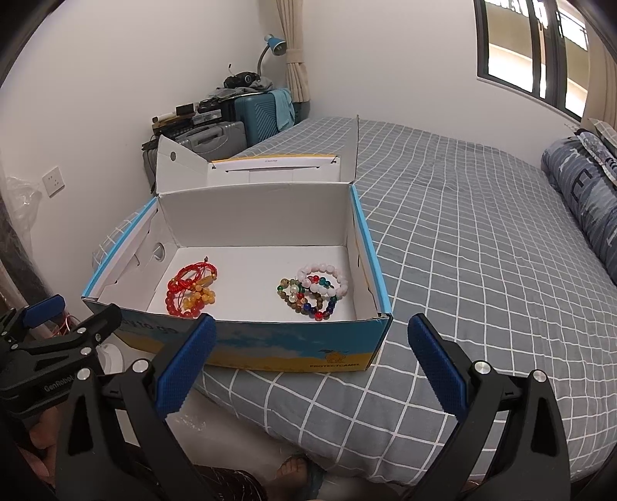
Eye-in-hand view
I want to know how far the spot at (189, 295) is from the camera. Answer in millimetres.
Looks like 327mm.
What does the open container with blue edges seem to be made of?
It seems to be made of cardboard.
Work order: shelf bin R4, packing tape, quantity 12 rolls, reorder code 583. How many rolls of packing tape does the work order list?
The work order lists 12 rolls of packing tape.
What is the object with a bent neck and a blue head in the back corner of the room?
It is a desk lamp.
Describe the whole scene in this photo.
A bedroom with white walls has a large bed covered in a grey checked sheet, with an open box holding beaded bracelets on it. Luggage and a lamp stand in the back corner, and a dark-framed window is on the right. Black gripper fingers with blue pads reach in from the bottom of the view.
What's the distance to the spot at (437, 265) from the camera position? Answer in millimetres.
It's about 376mm away.
Of the two, the bed at (443, 239) and the spot at (231, 209), which is closest to the camera?
Pretty sure it's the spot at (231, 209).
